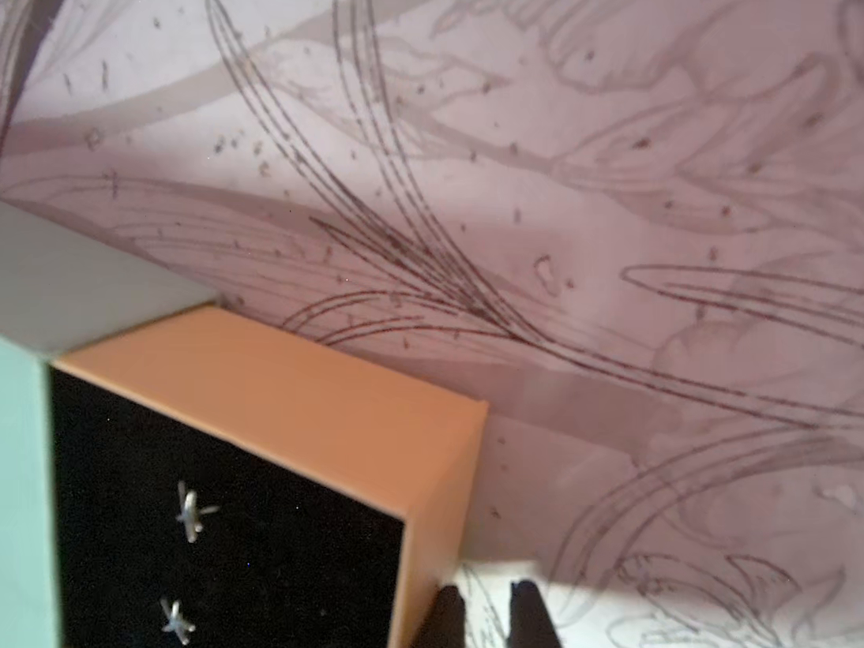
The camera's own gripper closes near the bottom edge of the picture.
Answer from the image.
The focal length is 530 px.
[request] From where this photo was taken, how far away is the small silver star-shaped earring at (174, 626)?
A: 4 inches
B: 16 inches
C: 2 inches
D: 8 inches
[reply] A
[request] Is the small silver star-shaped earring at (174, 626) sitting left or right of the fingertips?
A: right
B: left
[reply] B
